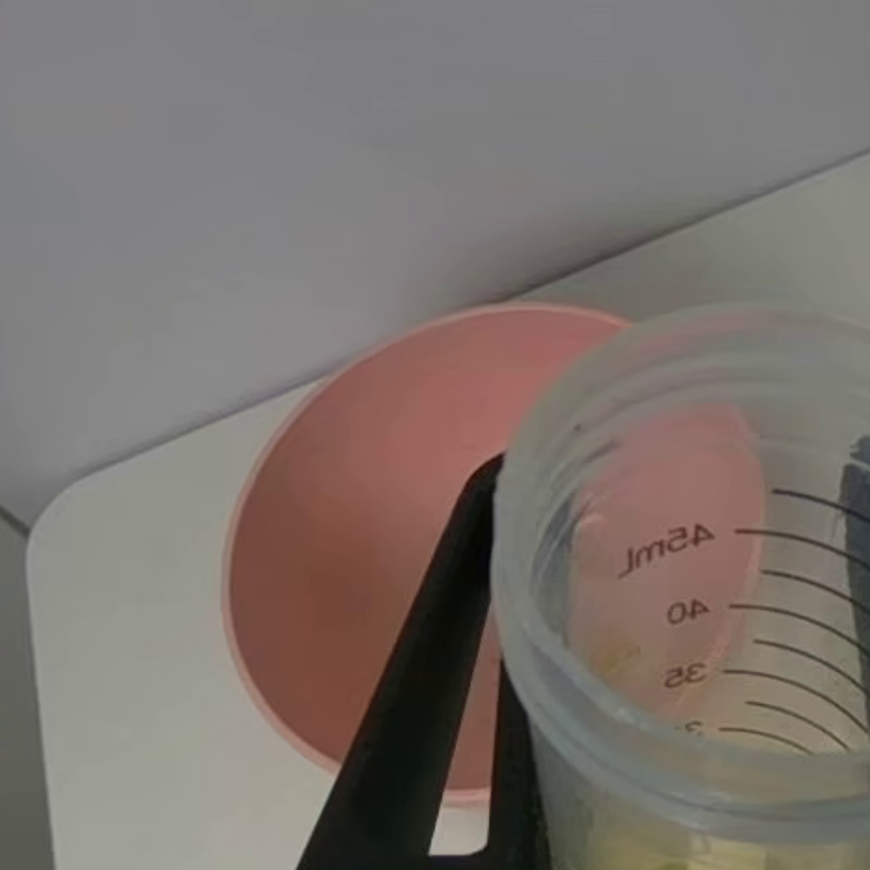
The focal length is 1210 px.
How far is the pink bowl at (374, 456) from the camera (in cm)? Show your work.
Actual span: about 13.1 cm
Edges: (249, 689), (497, 307)
Apparent span = sqrt((497 - 249)^2 + (689 - 307)^2) = 455 px
Distance from the camera = focal length * actual span / apparent span = 1210 * 13.1 / 455 = 34.8 cm
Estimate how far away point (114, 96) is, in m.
0.333
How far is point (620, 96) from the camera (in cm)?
39.6
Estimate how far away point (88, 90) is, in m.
0.329
